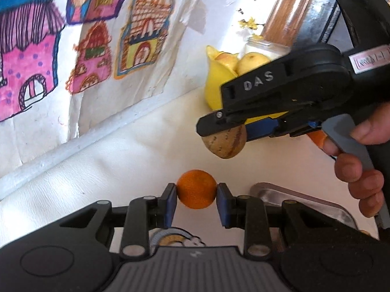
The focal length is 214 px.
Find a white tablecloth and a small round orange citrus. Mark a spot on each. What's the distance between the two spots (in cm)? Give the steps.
White tablecloth: at (85, 168), depth ≈ 19.5 cm
Small round orange citrus: at (196, 189), depth ≈ 14.3 cm
Offset across the image ≈ 11.3 cm
Depth offset = 19.5 - 14.3 = 5.2 cm
Distance = sqrt(offset across the image^2 + depth offset^2) = sqrt(11.3^2 + 5.2^2) = 12.4 cm
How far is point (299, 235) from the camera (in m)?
0.06
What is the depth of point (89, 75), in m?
0.16
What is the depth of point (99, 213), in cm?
8.2
